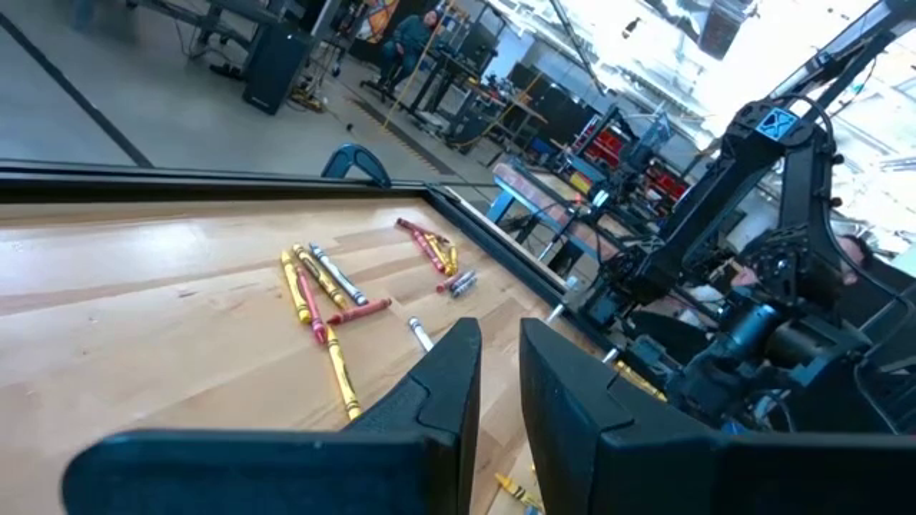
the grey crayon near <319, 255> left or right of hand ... left
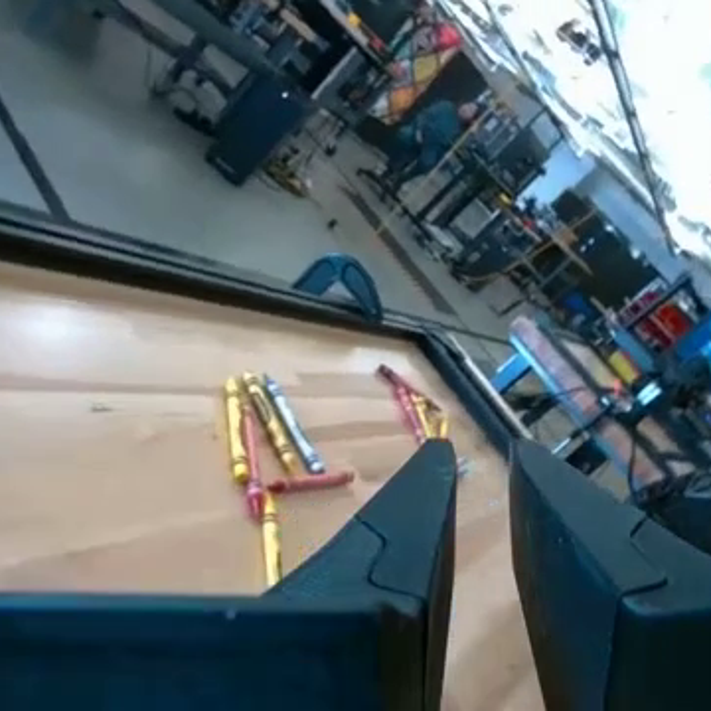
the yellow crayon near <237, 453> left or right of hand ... left
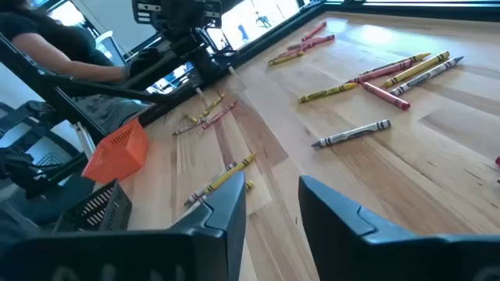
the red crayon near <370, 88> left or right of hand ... right
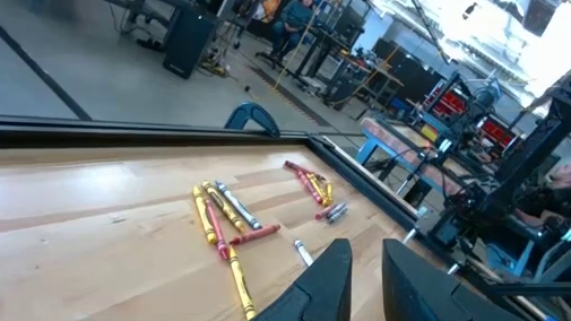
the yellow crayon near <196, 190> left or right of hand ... left
